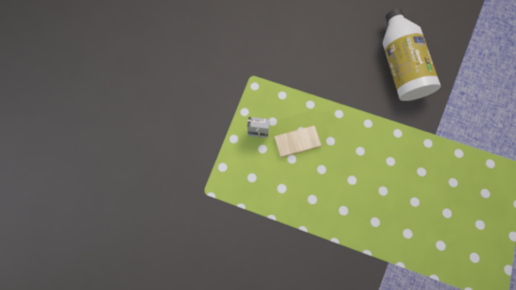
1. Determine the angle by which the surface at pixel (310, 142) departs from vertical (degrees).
90 deg.
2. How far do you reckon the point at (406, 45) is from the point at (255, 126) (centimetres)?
29.4 cm.
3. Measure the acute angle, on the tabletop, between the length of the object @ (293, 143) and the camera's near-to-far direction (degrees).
76 deg.
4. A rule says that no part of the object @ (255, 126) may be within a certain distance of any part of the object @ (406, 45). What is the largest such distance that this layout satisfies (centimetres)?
23.5 cm.
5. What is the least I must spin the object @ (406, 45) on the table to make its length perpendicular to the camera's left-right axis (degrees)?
8 deg.
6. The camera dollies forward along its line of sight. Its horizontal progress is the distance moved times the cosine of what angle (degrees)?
75 deg.
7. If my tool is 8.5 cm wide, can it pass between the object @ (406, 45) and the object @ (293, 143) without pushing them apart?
Yes.
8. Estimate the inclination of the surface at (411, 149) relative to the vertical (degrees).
90 deg.
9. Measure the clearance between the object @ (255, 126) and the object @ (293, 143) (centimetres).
1.1 cm.
